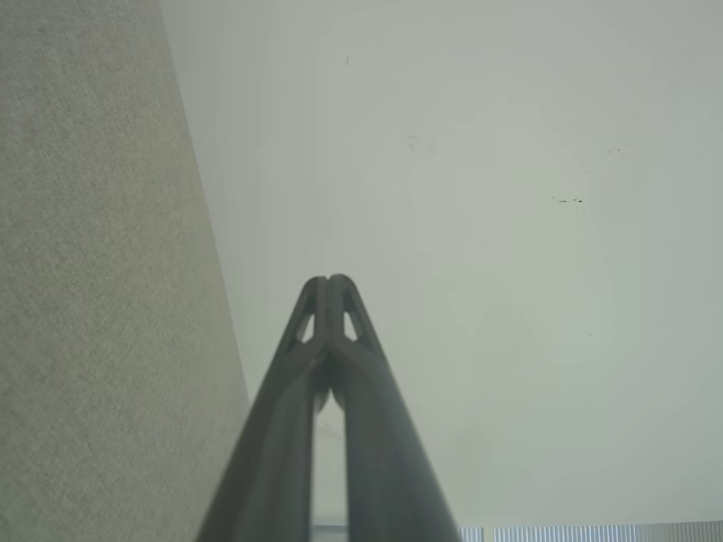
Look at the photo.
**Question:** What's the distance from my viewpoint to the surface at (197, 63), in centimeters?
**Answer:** around 50 centimeters

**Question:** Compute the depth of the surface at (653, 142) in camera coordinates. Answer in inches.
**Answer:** around 22 inches

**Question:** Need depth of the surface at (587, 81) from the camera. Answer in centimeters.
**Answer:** around 52 centimeters

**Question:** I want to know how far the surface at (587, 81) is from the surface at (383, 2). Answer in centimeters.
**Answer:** around 28 centimeters

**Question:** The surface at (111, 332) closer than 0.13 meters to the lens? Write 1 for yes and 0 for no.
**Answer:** 0

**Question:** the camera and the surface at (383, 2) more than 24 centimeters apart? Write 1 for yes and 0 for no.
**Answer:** 1

